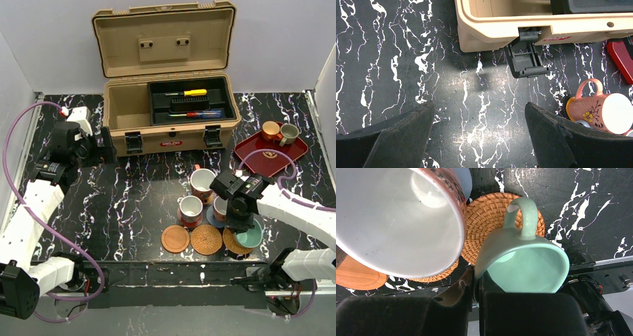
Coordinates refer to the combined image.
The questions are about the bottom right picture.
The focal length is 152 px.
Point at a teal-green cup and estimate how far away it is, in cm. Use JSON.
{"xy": [525, 264], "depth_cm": 16.9}
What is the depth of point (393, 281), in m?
0.232
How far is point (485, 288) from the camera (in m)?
0.091
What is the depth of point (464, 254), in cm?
19.4
